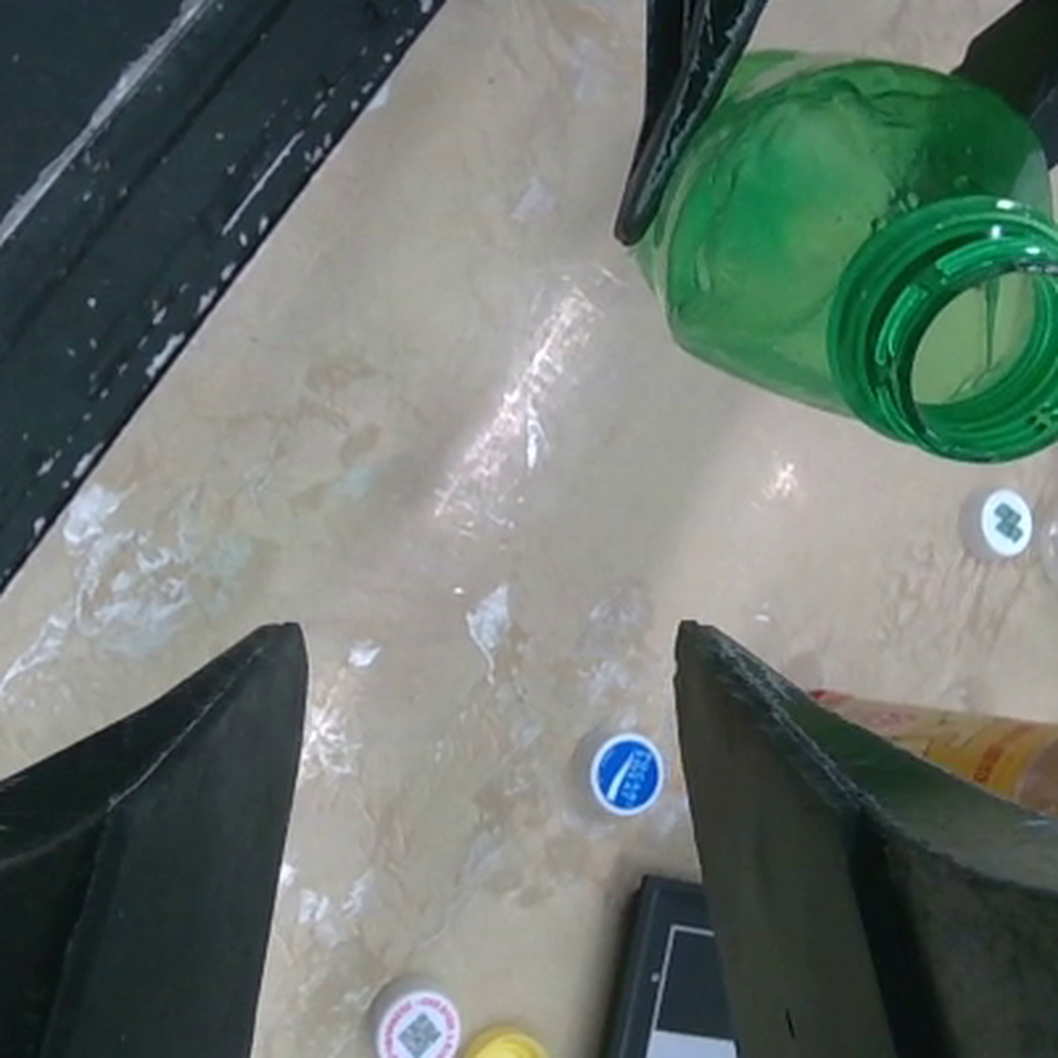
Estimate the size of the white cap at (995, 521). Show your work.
Physical span: about 3.1 cm
Edge pixels: (995, 489), (995, 560)
Span in pixels = 560 - 489 = 71 px
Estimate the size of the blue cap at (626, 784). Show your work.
Physical span: about 2.8 cm
Edge pixels: (626, 734), (626, 813)
Span in pixels = 813 - 734 = 79 px
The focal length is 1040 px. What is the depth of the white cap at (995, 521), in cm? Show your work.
Distance from the camera = focal length * physical span / span in pixels = 1040 * 3.1 / 71 = 45.4 cm
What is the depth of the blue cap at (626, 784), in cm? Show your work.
Distance from the camera = focal length * physical span / span in pixels = 1040 * 2.8 / 79 = 36.9 cm
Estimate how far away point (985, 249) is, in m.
0.119
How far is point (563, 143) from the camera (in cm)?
40.3
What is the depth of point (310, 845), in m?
0.346
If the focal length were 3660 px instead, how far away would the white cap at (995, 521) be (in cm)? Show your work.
Distance from the camera = focal length * physical span / span in pixels = 3660 * 3.1 / 71 = 159.8 cm
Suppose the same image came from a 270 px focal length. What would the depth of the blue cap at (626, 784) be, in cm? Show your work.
Distance from the camera = focal length * physical span / span in pixels = 270 * 2.8 / 79 = 9.6 cm
